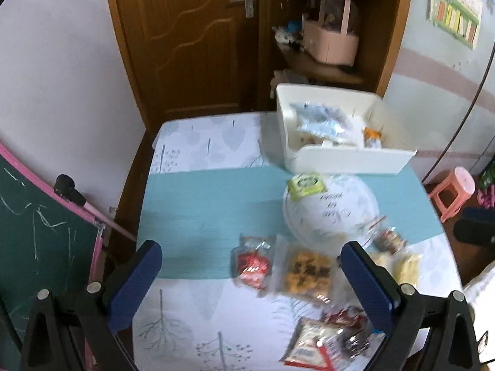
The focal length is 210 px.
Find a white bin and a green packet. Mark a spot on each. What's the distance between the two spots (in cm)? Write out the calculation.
White bin: pixel (368, 109), depth: about 54.4 cm
Green packet: pixel (302, 186), depth: about 40.0 cm
Gap across the image: about 34.4 cm
Depth gap = 54.4 - 40.0 = 14.4 cm
Total distance = sqrt(gap across the image^2 + depth gap^2) = sqrt(34.4^2 + 14.4^2) = 37.3 cm
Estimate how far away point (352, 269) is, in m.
0.092
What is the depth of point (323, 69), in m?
0.697
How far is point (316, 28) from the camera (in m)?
0.656
